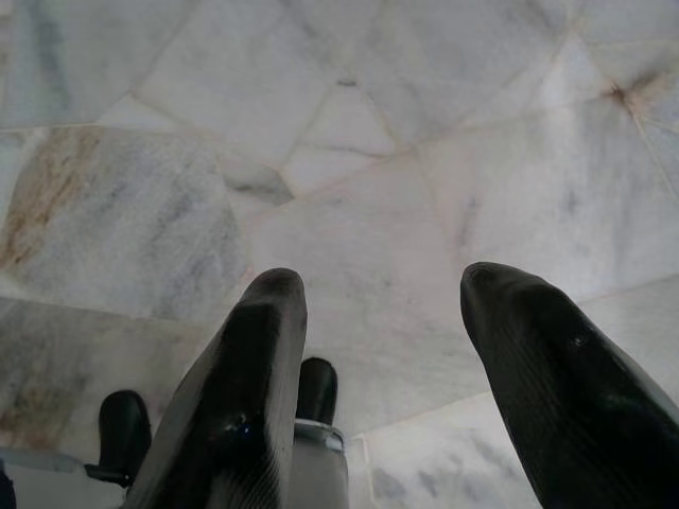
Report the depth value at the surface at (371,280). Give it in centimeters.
67.2 centimeters
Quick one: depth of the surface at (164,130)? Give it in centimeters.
73.6 centimeters
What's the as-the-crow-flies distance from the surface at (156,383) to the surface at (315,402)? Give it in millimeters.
253 millimeters
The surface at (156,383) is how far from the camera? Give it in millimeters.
657 millimeters
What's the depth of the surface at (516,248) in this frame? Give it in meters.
0.673 meters
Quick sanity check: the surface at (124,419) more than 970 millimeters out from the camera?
No
